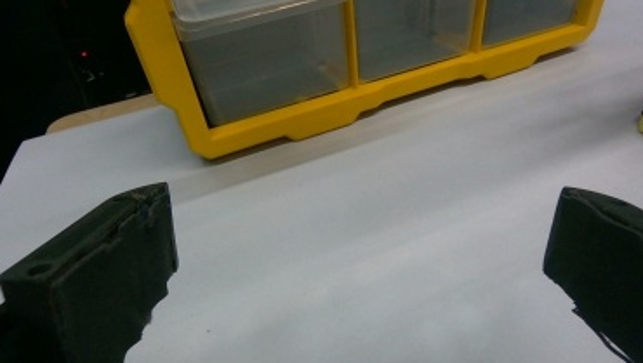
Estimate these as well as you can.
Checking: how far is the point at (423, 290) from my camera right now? The camera is 0.178 m from the point at (423, 290).
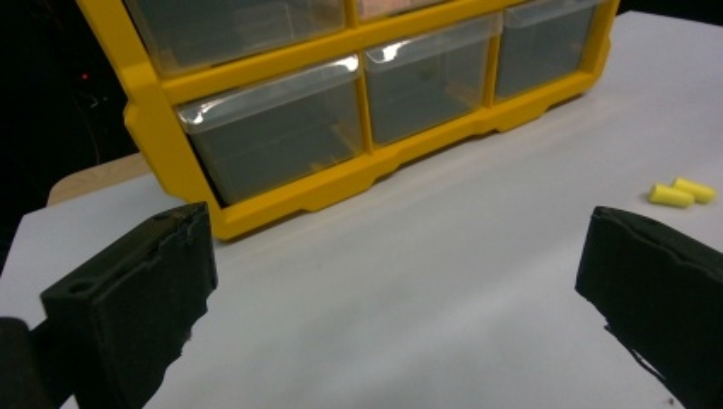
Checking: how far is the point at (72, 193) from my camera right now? The camera is 0.379 m from the point at (72, 193).
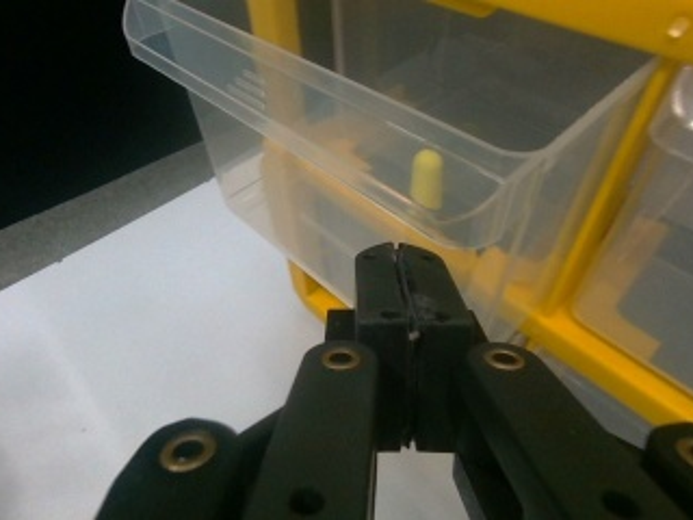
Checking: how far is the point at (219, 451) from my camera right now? The camera is 0.056 m from the point at (219, 451).
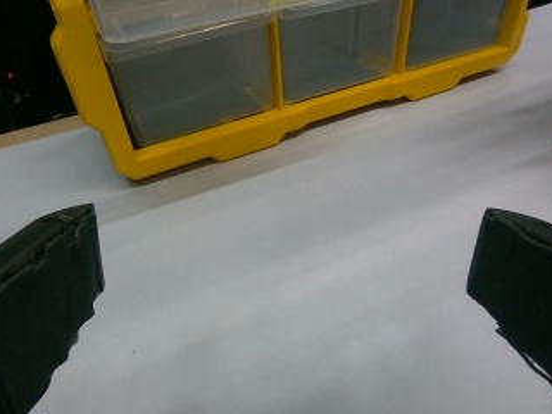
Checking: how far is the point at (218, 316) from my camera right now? The camera is 0.183 m from the point at (218, 316).
